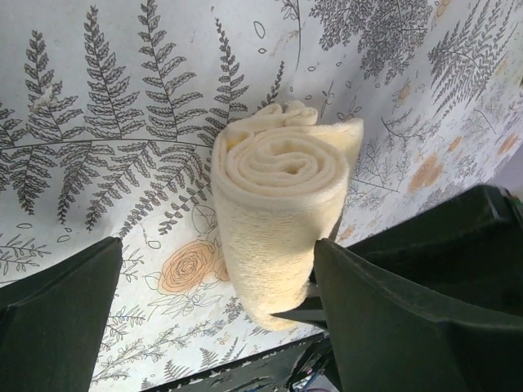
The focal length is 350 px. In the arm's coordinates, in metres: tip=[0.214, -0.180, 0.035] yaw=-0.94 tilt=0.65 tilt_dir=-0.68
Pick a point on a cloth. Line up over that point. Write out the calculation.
Cloth: at (64, 102)
Where the gripper would land: (177, 203)
Error right in the image ≈ -0.036 m
Error up in the image ≈ 0.062 m
Image right, in the arm's axes = (cos(yaw), sin(yaw)) = (cos(-0.94), sin(-0.94)) = (0.590, -0.808)
Image up, in the arm's axes = (-sin(yaw), cos(yaw)) = (0.808, 0.590)
Move = error right × image right + error up × image up = -0.036 × (0.590, -0.808) + 0.062 × (0.808, 0.590) = (0.029, 0.066) m
Goal = tip + move = (0.214, -0.180) + (0.029, 0.066) = (0.243, -0.114) m
Distance to move = √(0.029² + 0.066²) = 0.072 m
Lined up before moving (within 0.02 m)? 0.072 ≥ 0.02, so no
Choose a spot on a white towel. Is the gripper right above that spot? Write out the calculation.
White towel: at (283, 157)
Where the gripper would land: (177, 203)
Error right in the image ≈ 0.035 m
Error up in the image ≈ 0.030 m
Image right, in the arm's axes = (cos(yaw), sin(yaw)) = (cos(-0.94), sin(-0.94)) = (0.590, -0.808)
Image up, in the arm's axes = (-sin(yaw), cos(yaw)) = (0.808, 0.590)
Move = error right × image right + error up × image up = 0.035 × (0.590, -0.808) + 0.030 × (0.808, 0.590) = (0.045, -0.011) m
Goal = tip + move = (0.214, -0.180) + (0.045, -0.011) = (0.259, -0.191) m
Distance to move = √(0.045² + (-0.011)²) = 0.046 m
Lined up (within 0.02 m)? 0.046 ≥ 0.02, so no
